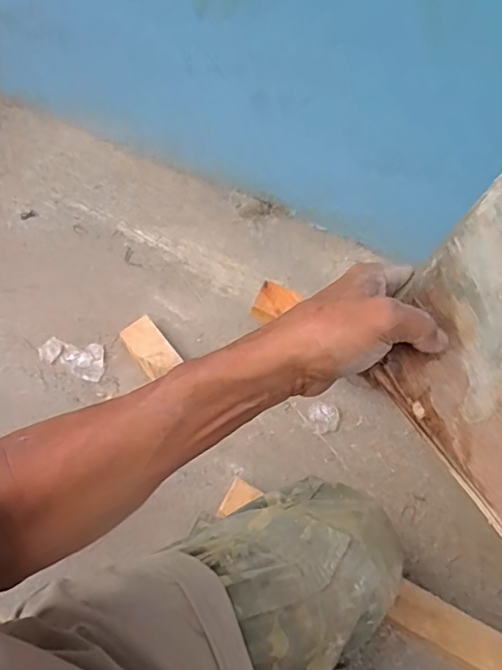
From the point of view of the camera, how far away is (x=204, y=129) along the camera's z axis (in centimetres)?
100.9

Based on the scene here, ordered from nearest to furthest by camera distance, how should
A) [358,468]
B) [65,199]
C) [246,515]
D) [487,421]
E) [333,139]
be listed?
[487,421] < [246,515] < [358,468] < [333,139] < [65,199]

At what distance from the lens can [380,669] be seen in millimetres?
713

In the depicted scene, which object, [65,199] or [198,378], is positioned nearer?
[198,378]

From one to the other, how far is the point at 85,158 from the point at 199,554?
84.4 centimetres

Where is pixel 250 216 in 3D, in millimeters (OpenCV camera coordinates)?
(-1, -227, 1041)

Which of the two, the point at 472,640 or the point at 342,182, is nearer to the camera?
the point at 472,640

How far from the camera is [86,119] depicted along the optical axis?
1105 millimetres

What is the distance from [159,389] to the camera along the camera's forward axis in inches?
13.10

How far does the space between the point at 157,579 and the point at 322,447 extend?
0.429 metres

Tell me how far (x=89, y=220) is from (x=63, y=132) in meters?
0.235

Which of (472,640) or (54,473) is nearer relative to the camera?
(54,473)

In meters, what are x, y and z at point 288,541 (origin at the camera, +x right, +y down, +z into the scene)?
(0.039, 0.212, 0.567)

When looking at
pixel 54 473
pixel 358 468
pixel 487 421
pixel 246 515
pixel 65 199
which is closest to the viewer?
pixel 54 473

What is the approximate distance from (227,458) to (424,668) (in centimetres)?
37.4

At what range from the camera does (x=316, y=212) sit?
40.78 inches

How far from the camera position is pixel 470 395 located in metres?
0.373

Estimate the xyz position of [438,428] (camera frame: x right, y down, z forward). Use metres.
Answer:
(0.121, 0.060, 0.357)

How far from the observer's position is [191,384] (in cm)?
32.5

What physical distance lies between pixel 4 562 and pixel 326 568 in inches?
13.21

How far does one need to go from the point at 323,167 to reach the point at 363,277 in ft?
2.326

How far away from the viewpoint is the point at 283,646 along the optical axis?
1.624ft

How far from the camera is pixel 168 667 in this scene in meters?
0.433
